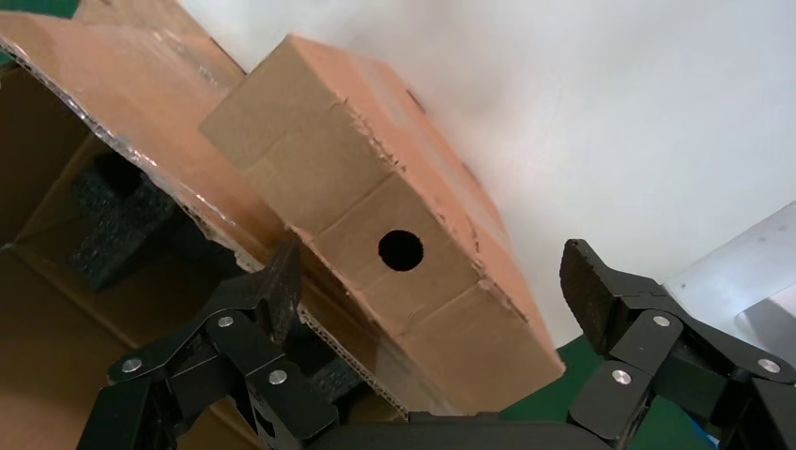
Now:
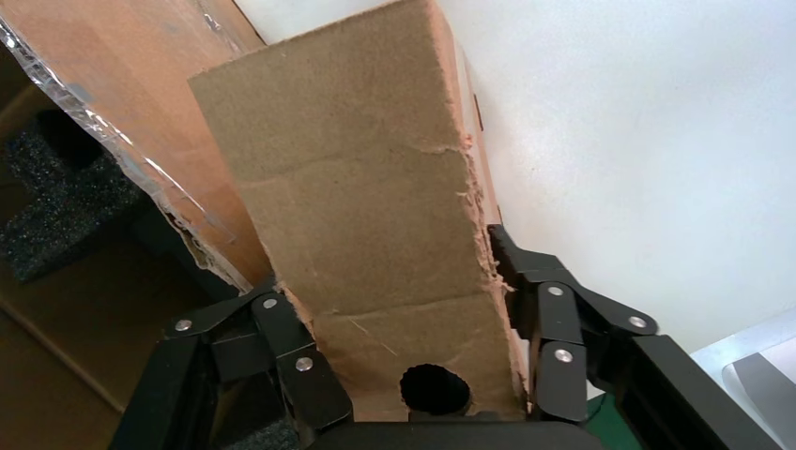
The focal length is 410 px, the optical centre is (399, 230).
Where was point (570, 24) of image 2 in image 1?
[486, 26]
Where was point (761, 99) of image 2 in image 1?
[663, 61]
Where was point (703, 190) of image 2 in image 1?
[632, 145]
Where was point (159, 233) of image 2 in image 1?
[193, 242]
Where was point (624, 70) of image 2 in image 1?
[540, 55]
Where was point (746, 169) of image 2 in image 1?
[666, 121]
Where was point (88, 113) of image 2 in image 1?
[130, 150]
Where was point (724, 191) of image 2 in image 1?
[651, 143]
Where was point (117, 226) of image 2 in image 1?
[160, 238]
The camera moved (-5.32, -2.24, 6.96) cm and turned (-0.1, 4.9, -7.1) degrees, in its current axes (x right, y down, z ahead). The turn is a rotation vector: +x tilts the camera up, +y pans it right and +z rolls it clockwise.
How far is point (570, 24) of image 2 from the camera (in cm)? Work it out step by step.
In image 1: (486, 26)
Lens distortion: small
With the camera's turn undone = (486, 26) rotated by (0.1, -4.9, 7.1) degrees = (474, 39)
Disparity in x = 474 - 570 = -96 px
Pixels from centre = 474 - 399 = 75 px
Depth = (focal length * move right - pixels from centre * move ahead) / disparity = (410 * (-5.32) - 75 * 6.96) / (-96) = (-2181.2 - 522) / (-96) = -2703.2 / (-96) = 28.2 cm
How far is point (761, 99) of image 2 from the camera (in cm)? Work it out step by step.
In image 1: (663, 61)
Lens distortion: small
With the camera's turn undone = (663, 61) rotated by (0.1, -4.9, 7.1) degrees = (634, 99)
Disparity in x = 634 - 761 = -127 px
Pixels from centre = 634 - 399 = 235 px
Depth = (focal length * move right - pixels from centre * move ahead) / disparity = (410 * (-5.32) - 235 * 6.96) / (-127) = (-2181.2 - 1635.6) / (-127) = -3816.8 / (-127) = 30.1 cm
